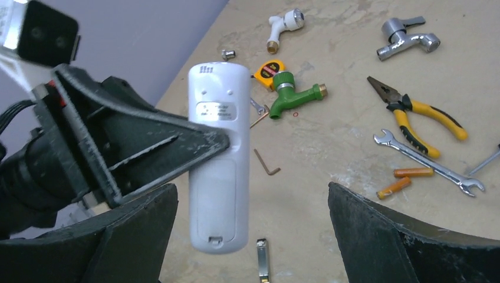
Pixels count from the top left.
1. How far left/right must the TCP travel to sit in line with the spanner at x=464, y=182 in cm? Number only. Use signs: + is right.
24.7
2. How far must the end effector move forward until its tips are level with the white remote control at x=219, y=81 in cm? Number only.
7.3
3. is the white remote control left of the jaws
Yes
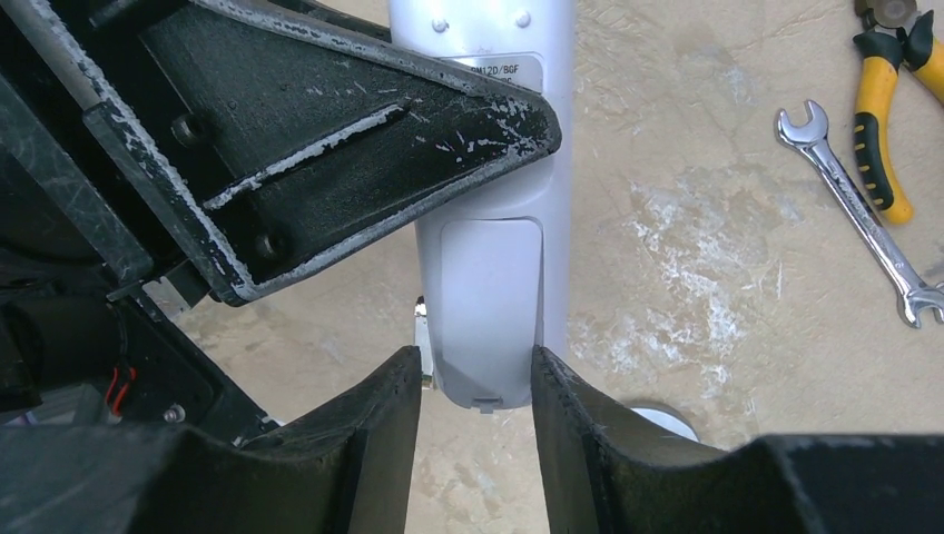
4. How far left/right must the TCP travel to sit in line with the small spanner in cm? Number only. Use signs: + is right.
17.3
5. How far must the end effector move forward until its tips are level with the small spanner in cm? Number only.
14.3
